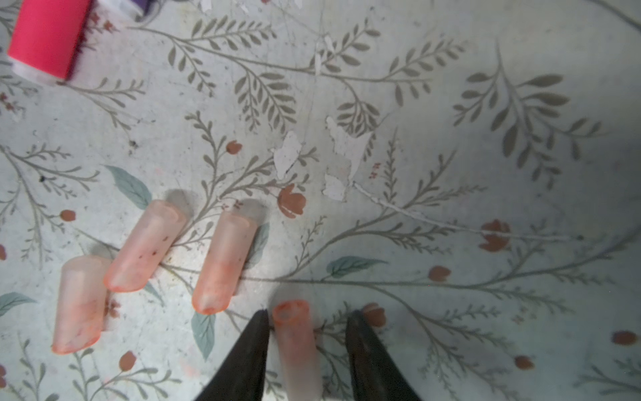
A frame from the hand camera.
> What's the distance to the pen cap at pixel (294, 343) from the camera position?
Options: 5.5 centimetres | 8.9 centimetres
8.9 centimetres
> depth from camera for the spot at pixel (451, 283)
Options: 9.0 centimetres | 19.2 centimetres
9.0 centimetres
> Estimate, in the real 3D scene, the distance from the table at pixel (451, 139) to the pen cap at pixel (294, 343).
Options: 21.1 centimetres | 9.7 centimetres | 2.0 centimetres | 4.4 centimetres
9.7 centimetres
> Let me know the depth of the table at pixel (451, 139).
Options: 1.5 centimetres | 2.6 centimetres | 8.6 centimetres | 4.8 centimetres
8.6 centimetres
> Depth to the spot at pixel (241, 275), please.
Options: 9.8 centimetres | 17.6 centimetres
9.8 centimetres
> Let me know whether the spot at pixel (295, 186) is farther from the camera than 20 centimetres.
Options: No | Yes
No
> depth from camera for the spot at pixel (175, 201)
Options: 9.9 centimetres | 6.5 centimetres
9.9 centimetres
